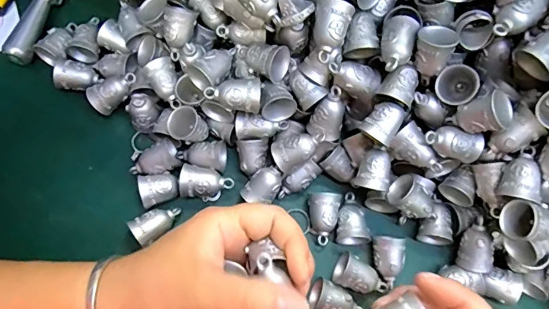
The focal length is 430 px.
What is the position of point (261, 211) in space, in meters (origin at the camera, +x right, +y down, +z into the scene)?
(-0.007, 0.032, 0.241)

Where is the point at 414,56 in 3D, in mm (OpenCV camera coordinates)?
(91, -63, 280)

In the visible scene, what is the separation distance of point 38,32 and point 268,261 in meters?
0.272

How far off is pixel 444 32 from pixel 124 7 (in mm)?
233

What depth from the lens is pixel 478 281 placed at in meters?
0.298

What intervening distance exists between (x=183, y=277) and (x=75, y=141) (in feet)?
0.611

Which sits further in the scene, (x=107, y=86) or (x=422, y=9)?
(x=107, y=86)

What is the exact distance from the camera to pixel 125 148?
0.332 metres

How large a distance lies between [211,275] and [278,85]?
0.144 meters

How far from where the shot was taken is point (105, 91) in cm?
32.3

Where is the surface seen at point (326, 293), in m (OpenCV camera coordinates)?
(0.035, 0.094, 0.291)

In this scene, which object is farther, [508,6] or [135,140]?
[135,140]

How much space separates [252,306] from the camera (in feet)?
0.670

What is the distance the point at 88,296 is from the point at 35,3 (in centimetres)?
25.5

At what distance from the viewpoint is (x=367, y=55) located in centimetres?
29.5

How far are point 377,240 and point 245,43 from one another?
17.1 centimetres

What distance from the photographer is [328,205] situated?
0.311 metres

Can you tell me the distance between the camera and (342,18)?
269mm

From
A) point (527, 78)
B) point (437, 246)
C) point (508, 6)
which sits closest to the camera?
point (508, 6)

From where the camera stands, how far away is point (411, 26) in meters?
0.275

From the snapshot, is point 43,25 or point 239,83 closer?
point 239,83

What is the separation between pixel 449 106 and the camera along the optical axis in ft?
0.930

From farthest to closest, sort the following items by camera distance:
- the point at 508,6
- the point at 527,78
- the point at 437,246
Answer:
the point at 437,246
the point at 527,78
the point at 508,6
